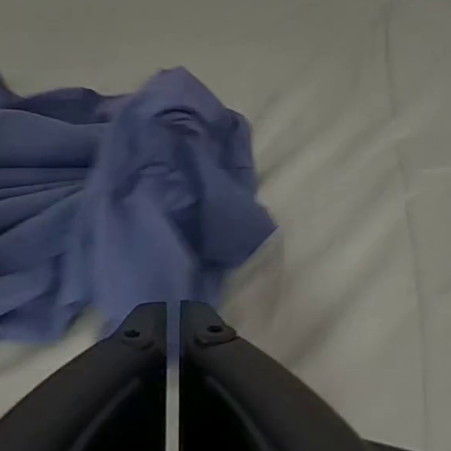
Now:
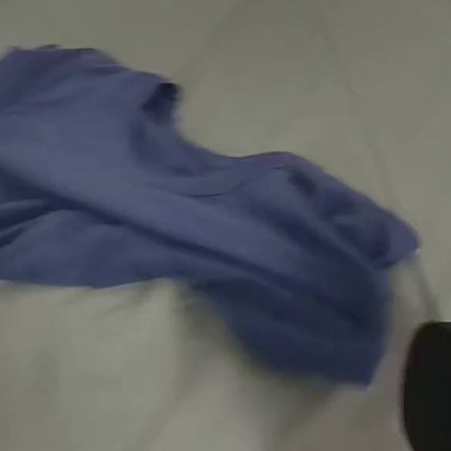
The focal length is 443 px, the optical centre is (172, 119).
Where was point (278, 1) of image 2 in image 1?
[352, 96]
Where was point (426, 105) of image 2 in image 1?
out of view
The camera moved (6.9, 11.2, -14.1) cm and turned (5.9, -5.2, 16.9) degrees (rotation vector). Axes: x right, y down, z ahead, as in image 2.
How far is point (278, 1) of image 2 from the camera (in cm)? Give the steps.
Match in image 1: (352, 96)
Lens distortion: too large to triangulate
Estimated depth ≈ 53.6 cm
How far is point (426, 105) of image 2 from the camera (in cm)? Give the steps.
Match in image 1: out of view, so can't triangulate
Estimated depth ≈ 33.7 cm
